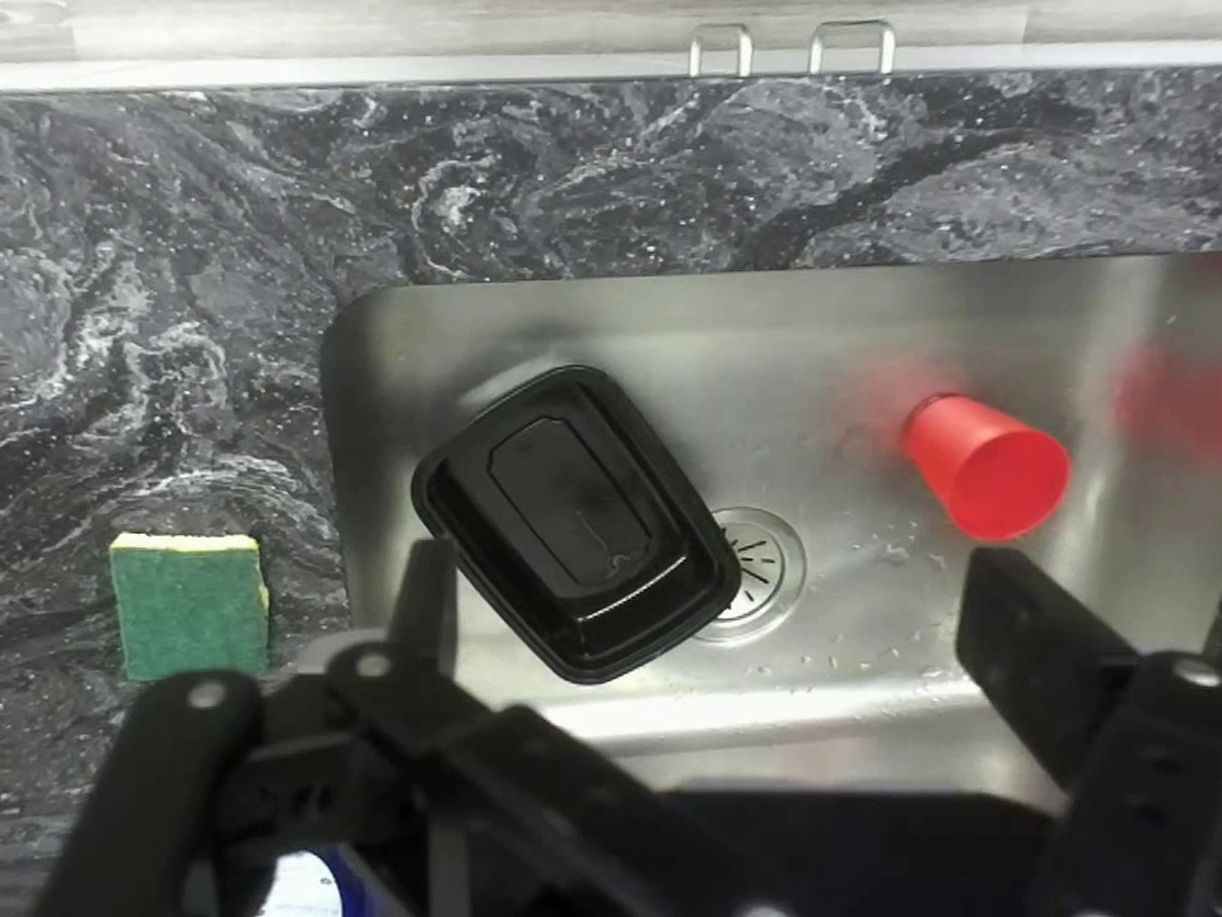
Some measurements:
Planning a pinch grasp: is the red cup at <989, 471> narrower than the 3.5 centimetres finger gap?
no

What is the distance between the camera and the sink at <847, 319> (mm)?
600 millimetres

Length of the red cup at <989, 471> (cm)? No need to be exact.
11 centimetres

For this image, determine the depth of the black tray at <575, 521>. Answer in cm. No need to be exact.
64 centimetres

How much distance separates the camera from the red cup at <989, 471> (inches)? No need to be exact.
22 inches

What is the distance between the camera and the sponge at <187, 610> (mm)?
473 millimetres

